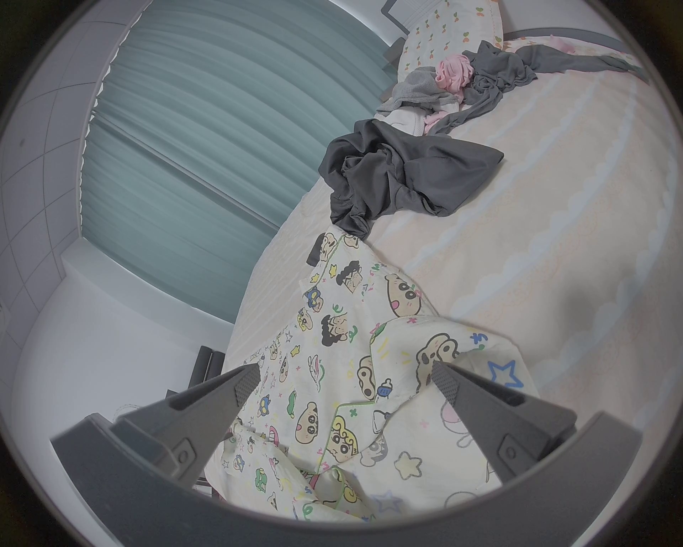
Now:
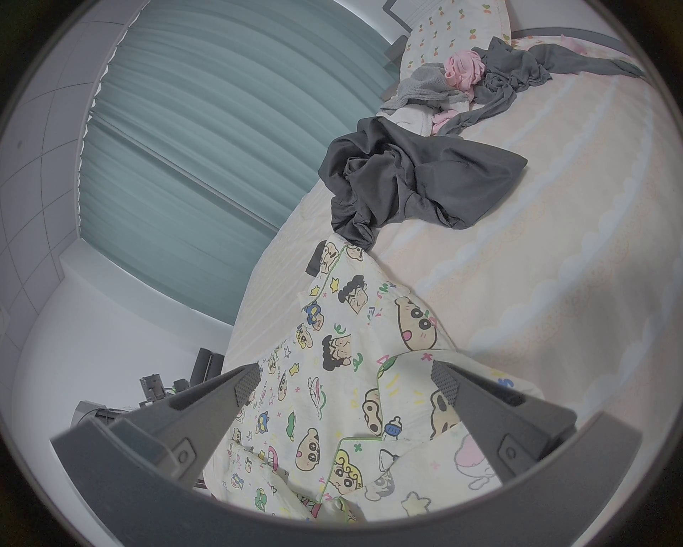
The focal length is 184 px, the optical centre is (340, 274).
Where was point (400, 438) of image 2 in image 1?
[390, 397]
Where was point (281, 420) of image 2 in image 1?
[282, 400]
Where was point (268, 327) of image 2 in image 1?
[269, 317]
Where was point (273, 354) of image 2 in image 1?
[274, 341]
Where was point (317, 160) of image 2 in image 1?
[316, 158]
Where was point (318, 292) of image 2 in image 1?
[318, 278]
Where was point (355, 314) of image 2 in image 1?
[351, 294]
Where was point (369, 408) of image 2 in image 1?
[363, 374]
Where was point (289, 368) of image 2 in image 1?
[290, 351]
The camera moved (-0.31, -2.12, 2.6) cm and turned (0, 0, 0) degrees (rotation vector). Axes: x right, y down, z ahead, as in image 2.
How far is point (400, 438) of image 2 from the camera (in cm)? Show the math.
Match in image 1: (390, 397)
Lens distortion: too large to triangulate
Estimated depth ~ 10.5 cm
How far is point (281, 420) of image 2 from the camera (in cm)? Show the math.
Match in image 1: (282, 400)
Lens distortion: too large to triangulate
Estimated depth ~ 23.5 cm
